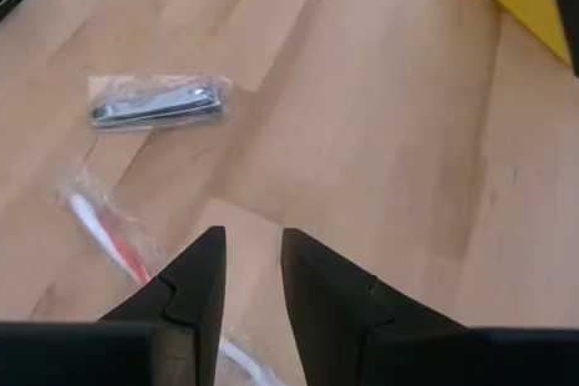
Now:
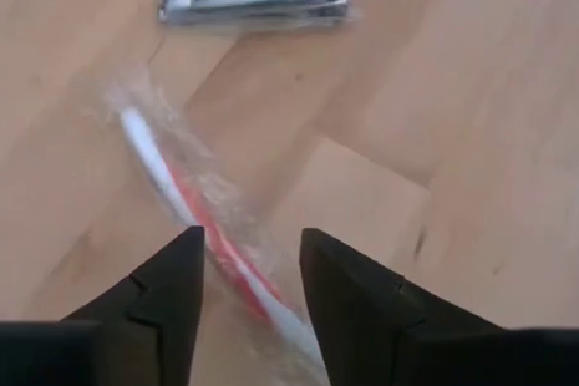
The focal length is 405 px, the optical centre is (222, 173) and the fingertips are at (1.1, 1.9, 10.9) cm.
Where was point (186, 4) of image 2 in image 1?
[109, 114]
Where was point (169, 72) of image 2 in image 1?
[102, 163]
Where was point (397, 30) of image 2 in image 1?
[258, 119]
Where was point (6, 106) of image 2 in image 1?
out of view
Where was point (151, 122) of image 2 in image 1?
[91, 202]
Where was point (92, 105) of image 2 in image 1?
[48, 193]
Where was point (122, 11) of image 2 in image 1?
[64, 122]
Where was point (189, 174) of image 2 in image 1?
[121, 235]
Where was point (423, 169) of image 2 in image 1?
[280, 212]
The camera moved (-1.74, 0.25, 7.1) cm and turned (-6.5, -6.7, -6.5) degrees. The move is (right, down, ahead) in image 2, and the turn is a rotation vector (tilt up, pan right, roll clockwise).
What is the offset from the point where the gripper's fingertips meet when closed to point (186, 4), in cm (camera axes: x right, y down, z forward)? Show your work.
Match in image 1: (109, 114)
Lens distortion: small
Without the rotation = (109, 114) rotated by (6.5, 6.7, 6.5) degrees = (166, 58)
Disparity in y = 58 - 4 = 54 px
Pixels from centre = 58 - 173 = -115 px
Depth = (focal length * move down - pixels from centre * move ahead) / disparity = (405 * 0.25 - (-115) * 7.1) / 54 = (101.25 - (-816.5)) / 54 = 917.75 / 54 = 17.0 cm
Right of the camera = (x - centre x) * depth / focal length = (186 - 222) * 17.0 / 405 = -1.5 cm
Down from the camera = (y - centre y) * depth / focal length = (4 - 173) * 17.0 / 405 = -7.1 cm
From the fingertips = (right, down, depth) - fingertips = (-1.5, -7.1, 17.0) - (1.1, 1.9, 10.9) = (-2.6, -9.0, 6.1) cm
Between the fingers? no
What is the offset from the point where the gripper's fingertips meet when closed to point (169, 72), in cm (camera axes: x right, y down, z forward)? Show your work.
Match in image 1: (102, 163)
Lens distortion: small
Without the rotation = (102, 163) rotated by (6.5, 6.7, 6.5) degrees = (155, 107)
Disparity in y = 107 - 72 = 35 px
Pixels from centre = 107 - 173 = -66 px
Depth = (focal length * move down - pixels from centre * move ahead) / disparity = (405 * 0.25 - (-66) * 7.1) / 35 = (101.25 - (-468.6)) / 35 = 569.85 / 35 = 16.3 cm
Right of the camera = (x - centre x) * depth / focal length = (169 - 222) * 16.3 / 405 = -2.1 cm
Down from the camera = (y - centre y) * depth / focal length = (72 - 173) * 16.3 / 405 = -4.1 cm
From the fingertips = (right, down, depth) - fingertips = (-2.1, -4.1, 16.3) - (1.1, 1.9, 10.9) = (-3.2, -6.0, 5.4) cm
Between the fingers? no
